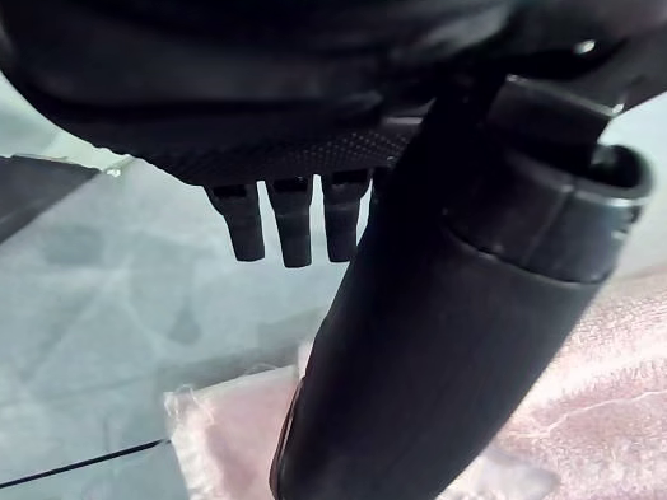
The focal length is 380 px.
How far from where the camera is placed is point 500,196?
47 mm

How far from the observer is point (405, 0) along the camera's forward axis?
4.4cm

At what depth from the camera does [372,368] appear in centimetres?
6.3

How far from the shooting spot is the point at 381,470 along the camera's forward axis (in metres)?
0.069

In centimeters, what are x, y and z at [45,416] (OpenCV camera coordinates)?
(-29.6, 17.1, 37.7)

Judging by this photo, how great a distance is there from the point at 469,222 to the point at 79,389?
1.412ft

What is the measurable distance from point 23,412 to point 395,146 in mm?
501

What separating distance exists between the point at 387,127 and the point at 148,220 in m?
0.308

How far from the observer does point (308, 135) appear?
69mm

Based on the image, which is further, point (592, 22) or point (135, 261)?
point (135, 261)

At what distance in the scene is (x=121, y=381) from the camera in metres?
0.342

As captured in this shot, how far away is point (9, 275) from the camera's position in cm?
38.1

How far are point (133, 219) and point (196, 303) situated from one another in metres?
0.093

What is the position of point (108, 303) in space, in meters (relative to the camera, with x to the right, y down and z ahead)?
(-0.204, 0.049, 0.343)

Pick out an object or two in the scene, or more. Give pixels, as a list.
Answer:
- towel (635, 393)

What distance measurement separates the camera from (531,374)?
0.196 feet

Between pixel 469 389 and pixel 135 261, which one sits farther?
pixel 135 261

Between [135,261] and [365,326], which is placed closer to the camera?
[365,326]
